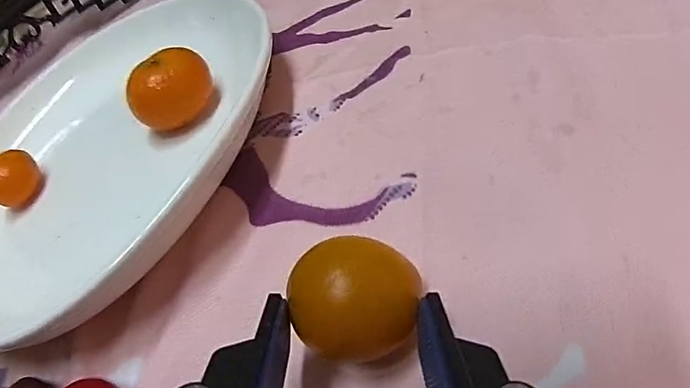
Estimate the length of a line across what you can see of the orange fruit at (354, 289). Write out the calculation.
Real size ≈ 3.4 cm
Opposite edges: (344, 361), (362, 237)
Size in pixels = √((362 - 344)² + (361 - 237)²) = 125 px
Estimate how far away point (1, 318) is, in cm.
18.1
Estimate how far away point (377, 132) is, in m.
0.192
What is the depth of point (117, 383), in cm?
15.3
